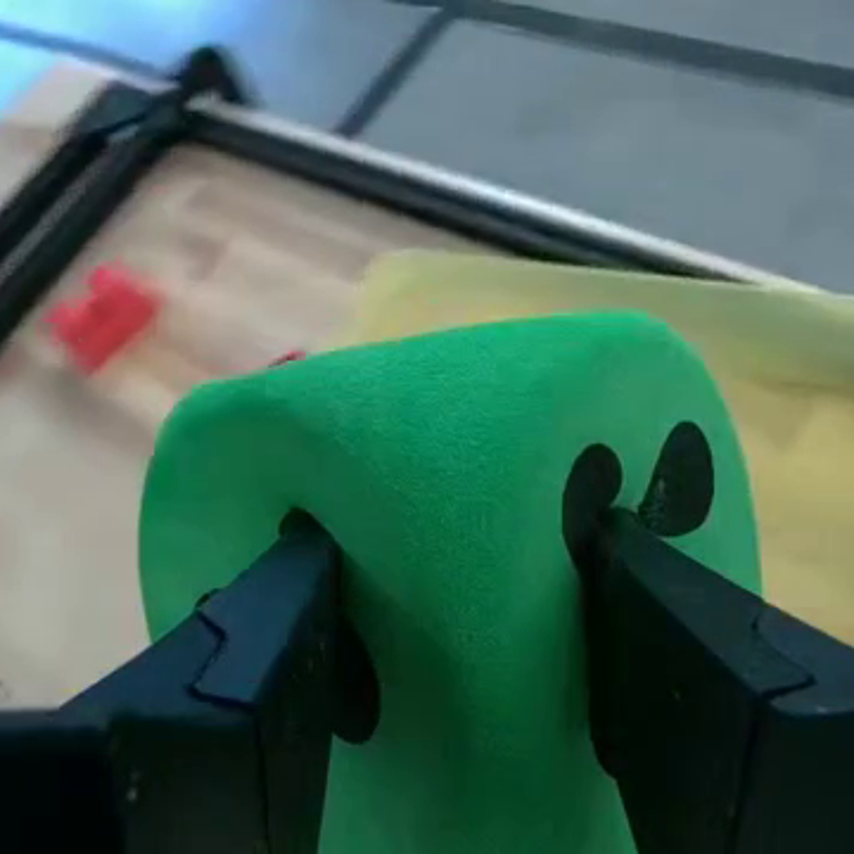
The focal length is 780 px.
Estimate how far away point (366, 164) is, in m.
0.492
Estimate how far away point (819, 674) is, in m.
0.063
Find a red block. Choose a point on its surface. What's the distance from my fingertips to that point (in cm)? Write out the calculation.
Where the fingertips would meet: pixel (472, 554), depth ~ 10.9 cm
Red block: pixel (98, 321), depth ~ 47.7 cm
Forward = object depth - fingertip depth = 47.7 - 10.9 = 36.8 cm
Right of the fingertips ~ -19.5 cm
Down from the fingertips ~ -8.1 cm
Distance = sqrt(forward**2 + right**2 + down**2) = sqrt(36.8**2 + (-19.5)**2 + (-8.1)**2) = 42.4 cm
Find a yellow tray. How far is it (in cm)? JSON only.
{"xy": [845, 371], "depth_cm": 34.5}
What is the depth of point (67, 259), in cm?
53.3
